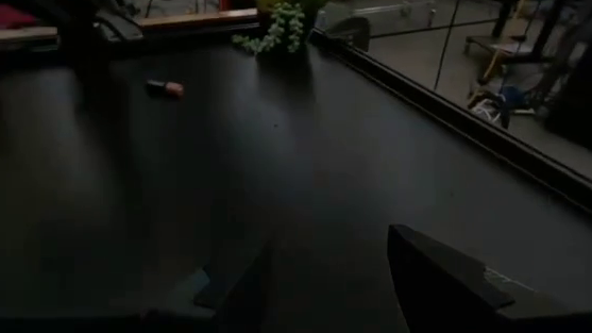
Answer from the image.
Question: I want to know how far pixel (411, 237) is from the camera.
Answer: approx. 9.1 cm

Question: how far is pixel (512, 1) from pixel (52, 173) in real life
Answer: approx. 358.7 cm

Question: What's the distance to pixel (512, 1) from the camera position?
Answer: approx. 290.4 cm

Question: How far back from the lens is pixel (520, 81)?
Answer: approx. 240.1 cm

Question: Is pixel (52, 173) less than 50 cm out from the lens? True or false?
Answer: true

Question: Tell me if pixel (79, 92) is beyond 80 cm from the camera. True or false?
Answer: false

